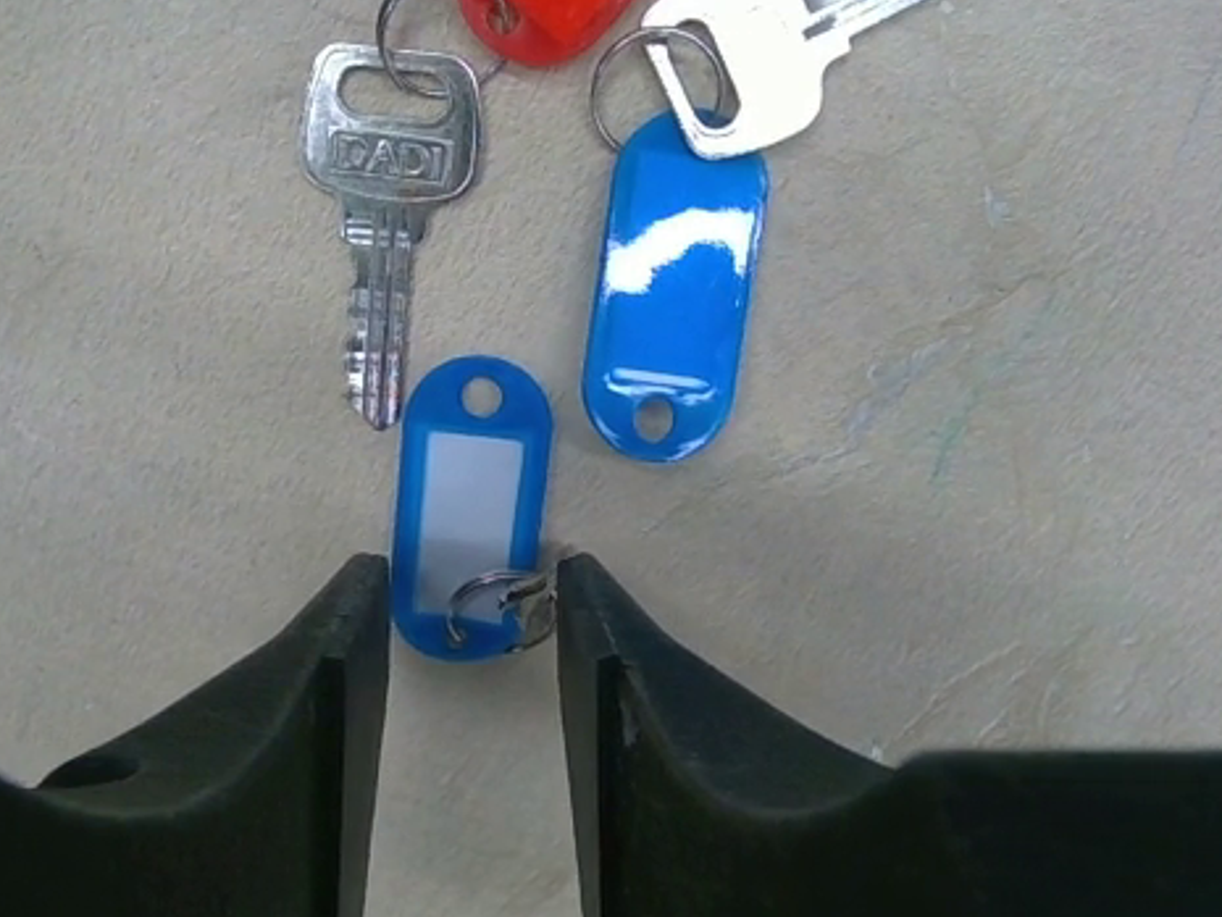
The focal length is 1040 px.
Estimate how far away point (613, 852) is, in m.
0.083
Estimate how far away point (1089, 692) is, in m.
0.172
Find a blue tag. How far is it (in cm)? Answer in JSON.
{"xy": [687, 216], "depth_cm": 14.2}
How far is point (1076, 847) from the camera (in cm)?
3.2
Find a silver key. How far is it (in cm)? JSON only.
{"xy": [390, 166], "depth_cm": 14.2}
